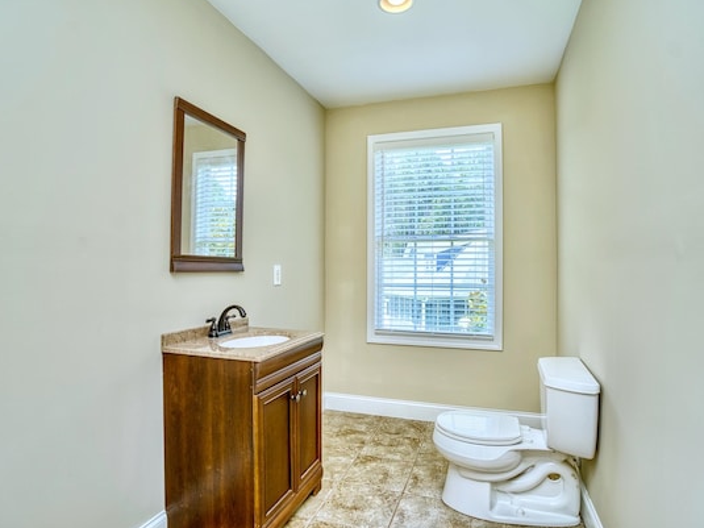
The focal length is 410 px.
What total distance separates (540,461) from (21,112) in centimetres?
256

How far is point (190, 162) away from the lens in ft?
6.32

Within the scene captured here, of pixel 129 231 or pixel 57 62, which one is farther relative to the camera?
pixel 129 231

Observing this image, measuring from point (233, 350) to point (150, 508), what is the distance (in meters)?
0.75

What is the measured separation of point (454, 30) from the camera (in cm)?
234

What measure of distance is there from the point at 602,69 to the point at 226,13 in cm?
185

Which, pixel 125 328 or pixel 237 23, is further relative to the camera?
pixel 237 23

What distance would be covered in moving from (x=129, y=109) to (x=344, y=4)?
1.21m

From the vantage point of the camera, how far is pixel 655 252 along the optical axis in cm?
123

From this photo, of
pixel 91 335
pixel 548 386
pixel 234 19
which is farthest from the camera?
pixel 234 19

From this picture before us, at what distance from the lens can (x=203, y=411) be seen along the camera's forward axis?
1.67 meters

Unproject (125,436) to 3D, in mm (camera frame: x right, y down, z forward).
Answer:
(-885, 674, 1599)

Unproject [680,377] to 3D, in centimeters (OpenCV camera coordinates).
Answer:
(86, 29, 107)

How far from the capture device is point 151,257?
1725 mm

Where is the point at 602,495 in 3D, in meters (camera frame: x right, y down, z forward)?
(1.05, 0.98, 1.73)

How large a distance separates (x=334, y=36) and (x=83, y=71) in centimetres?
144

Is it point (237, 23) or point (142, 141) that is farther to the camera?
point (237, 23)

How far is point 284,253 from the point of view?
285cm

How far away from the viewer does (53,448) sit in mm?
1340

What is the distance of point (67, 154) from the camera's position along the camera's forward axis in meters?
1.39

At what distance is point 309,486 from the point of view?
2.06 m

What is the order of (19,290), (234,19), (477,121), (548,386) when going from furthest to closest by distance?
(477,121), (234,19), (548,386), (19,290)

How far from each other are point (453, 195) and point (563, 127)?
0.86m
